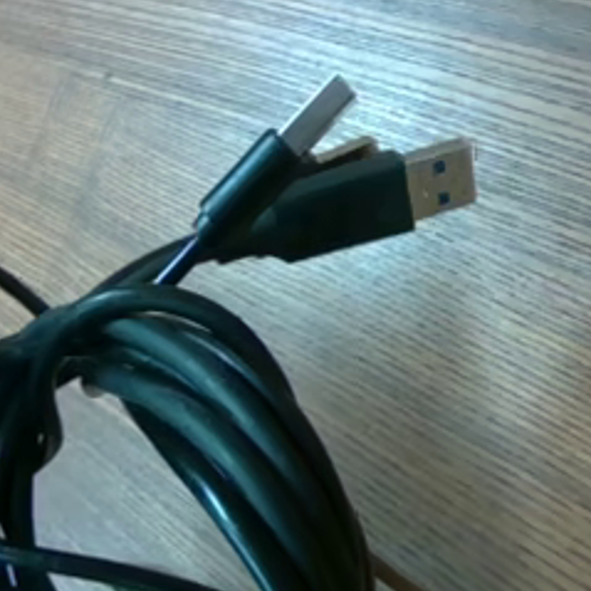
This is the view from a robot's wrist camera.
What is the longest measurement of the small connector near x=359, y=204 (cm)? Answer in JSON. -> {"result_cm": 4.0}
